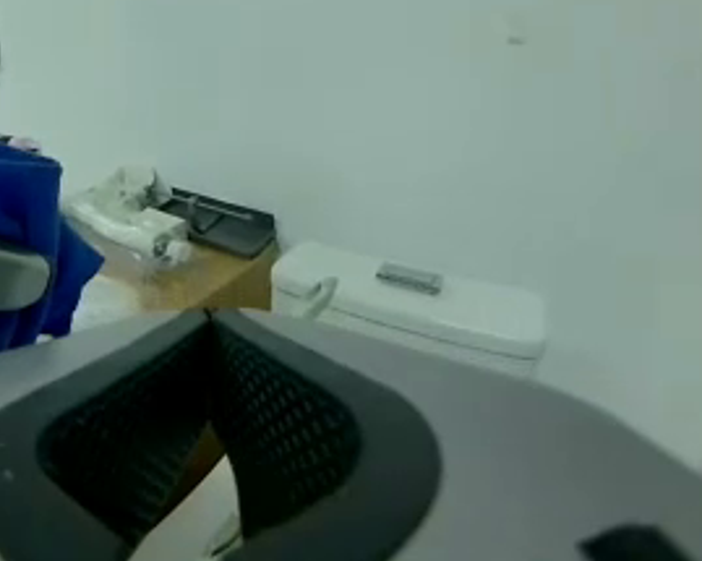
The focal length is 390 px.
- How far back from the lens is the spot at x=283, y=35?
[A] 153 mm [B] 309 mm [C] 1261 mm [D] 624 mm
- D
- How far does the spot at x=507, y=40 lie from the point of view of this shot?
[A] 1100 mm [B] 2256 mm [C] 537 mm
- C
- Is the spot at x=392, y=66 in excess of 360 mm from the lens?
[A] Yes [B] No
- A
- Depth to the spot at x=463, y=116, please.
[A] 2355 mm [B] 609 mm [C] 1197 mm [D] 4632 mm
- B
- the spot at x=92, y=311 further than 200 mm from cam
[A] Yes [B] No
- A
